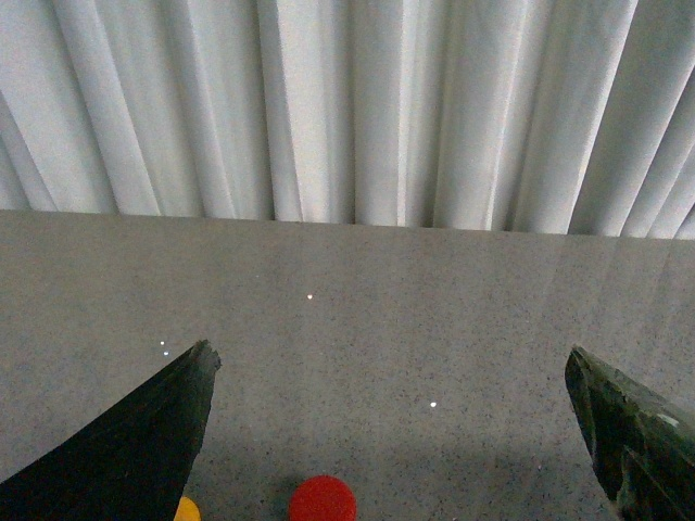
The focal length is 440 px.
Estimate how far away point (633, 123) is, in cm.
58.0
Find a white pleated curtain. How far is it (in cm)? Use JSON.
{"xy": [349, 109], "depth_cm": 62.2}
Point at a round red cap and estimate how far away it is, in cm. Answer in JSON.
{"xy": [324, 499], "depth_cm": 24.0}
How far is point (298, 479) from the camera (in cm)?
33.3
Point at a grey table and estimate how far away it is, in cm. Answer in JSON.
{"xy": [349, 281], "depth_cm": 57.5}
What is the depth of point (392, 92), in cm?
58.1
